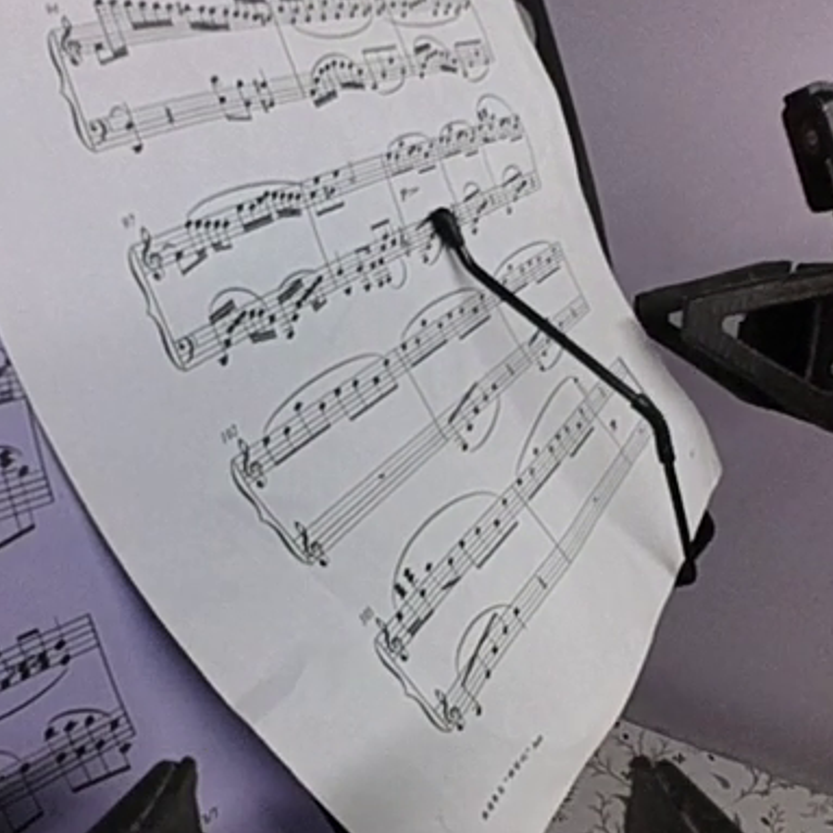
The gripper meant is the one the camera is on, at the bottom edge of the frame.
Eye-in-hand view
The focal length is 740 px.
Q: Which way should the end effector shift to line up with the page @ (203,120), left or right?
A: Left.
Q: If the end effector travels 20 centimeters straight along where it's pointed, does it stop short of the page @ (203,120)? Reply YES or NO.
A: NO.
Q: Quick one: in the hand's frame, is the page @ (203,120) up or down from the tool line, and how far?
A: 8.3 centimeters up.
